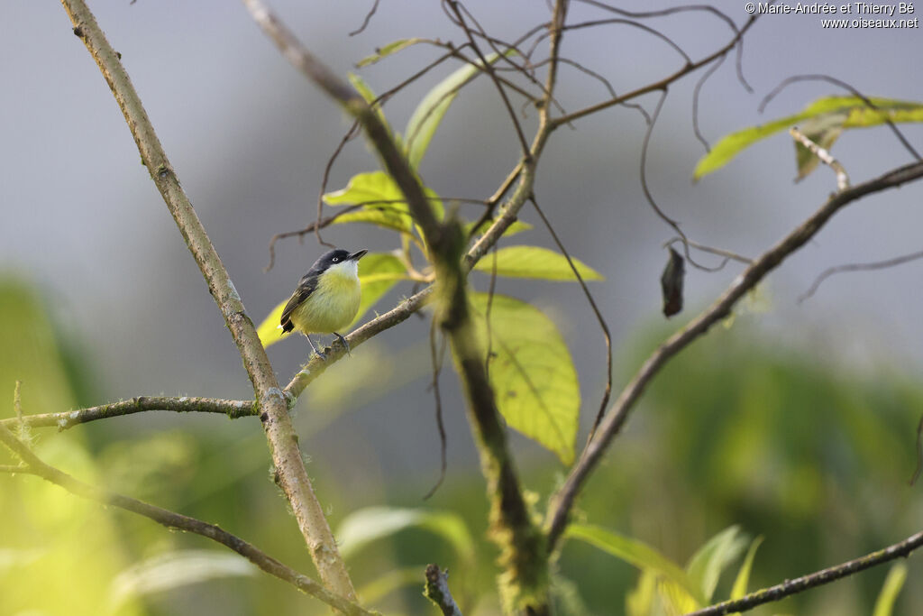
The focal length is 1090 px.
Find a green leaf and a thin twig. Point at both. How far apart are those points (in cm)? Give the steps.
Green leaf: at (530, 372), depth ≈ 77.9 cm
Thin twig: at (595, 313), depth ≈ 65.7 cm
Offset in the image plane ≈ 5.3 cm
Depth offset = 77.9 − 65.7 = 12.2 cm
Total distance = √(offset in the image plane² + depth offset²) = √(5.3² + 12.2²) = 13.3 cm
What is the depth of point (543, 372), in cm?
77.7
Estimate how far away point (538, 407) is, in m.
0.773
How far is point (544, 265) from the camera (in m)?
0.832
